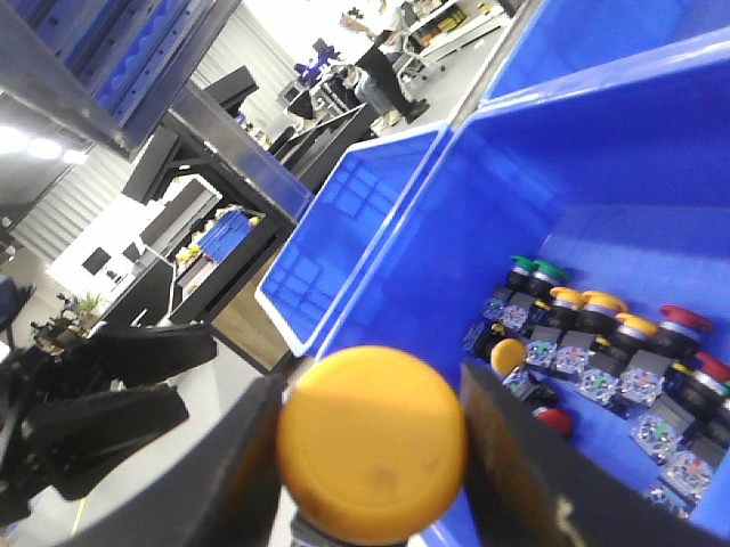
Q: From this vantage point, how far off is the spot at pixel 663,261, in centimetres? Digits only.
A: 48.9
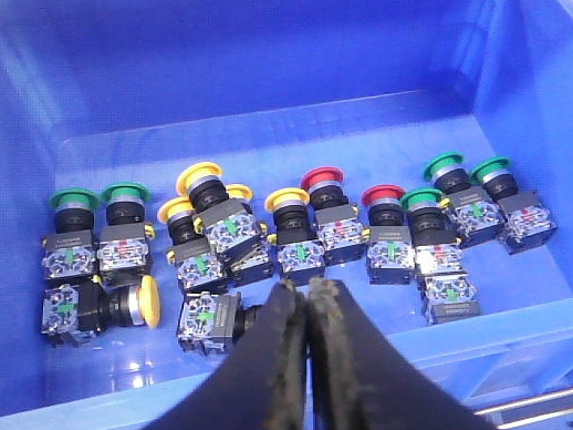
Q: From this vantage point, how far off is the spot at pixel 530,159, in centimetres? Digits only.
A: 44.6
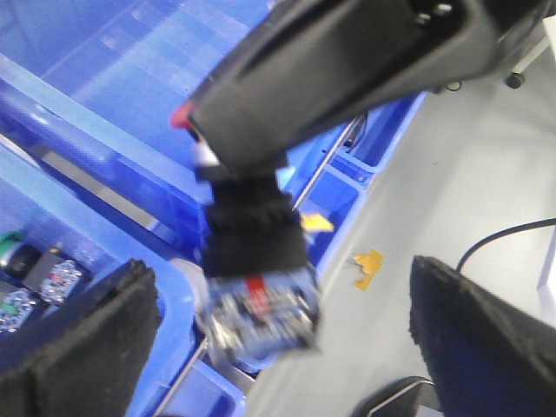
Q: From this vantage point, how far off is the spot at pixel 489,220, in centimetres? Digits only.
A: 135.9
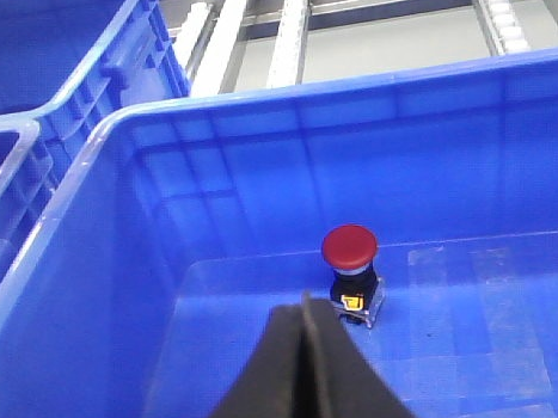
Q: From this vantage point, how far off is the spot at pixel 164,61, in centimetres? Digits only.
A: 69.3
